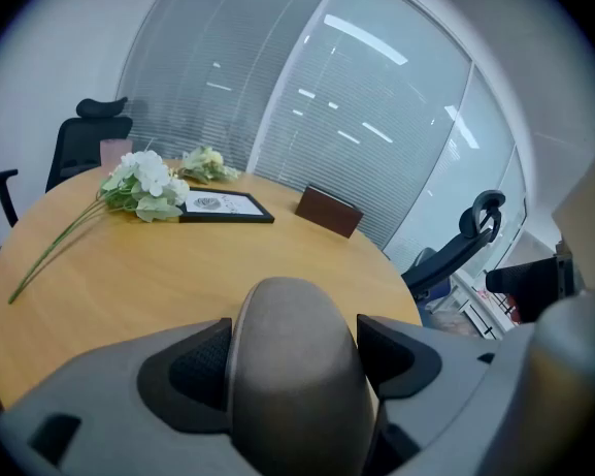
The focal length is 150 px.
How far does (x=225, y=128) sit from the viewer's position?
0.679 m

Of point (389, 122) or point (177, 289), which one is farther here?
point (389, 122)

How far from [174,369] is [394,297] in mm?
375

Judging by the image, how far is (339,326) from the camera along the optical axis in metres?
0.085

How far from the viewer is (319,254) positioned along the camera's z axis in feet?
1.066

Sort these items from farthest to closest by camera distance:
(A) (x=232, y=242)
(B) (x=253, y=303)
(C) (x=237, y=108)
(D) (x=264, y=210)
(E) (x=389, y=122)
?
(E) (x=389, y=122), (C) (x=237, y=108), (D) (x=264, y=210), (A) (x=232, y=242), (B) (x=253, y=303)

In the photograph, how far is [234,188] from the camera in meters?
0.476

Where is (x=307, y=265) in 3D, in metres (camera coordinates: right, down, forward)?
(0.019, 0.049, 0.273)

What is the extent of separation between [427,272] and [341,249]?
0.976ft

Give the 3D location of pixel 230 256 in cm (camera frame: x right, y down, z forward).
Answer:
(-9.7, 2.7, 21.3)

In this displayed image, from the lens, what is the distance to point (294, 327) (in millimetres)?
75

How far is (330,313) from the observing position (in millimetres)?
93

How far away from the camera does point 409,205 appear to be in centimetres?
96.2

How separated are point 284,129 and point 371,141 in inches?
19.21

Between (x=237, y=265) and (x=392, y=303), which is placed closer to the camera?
(x=237, y=265)

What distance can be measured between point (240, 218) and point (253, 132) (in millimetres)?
657

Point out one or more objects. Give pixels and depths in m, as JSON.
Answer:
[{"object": "case", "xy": [292, 370], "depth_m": 0.056}]

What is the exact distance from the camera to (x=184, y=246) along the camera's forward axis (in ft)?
0.614
